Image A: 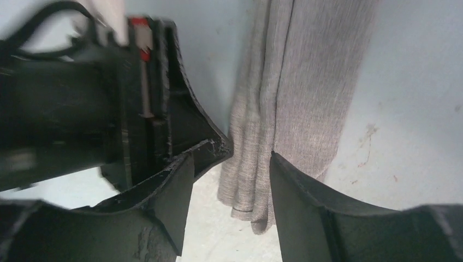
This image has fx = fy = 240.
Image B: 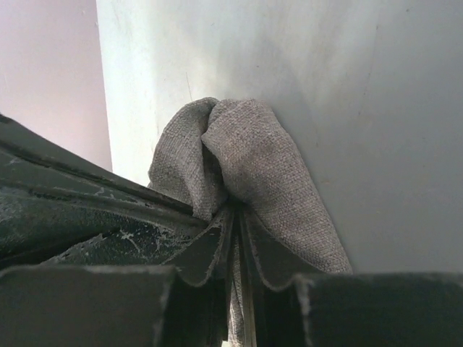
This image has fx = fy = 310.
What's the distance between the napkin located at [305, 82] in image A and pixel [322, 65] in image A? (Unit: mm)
19 mm
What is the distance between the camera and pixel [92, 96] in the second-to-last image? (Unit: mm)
104 mm
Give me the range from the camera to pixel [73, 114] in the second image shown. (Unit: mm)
475 mm
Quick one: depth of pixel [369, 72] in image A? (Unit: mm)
193 mm
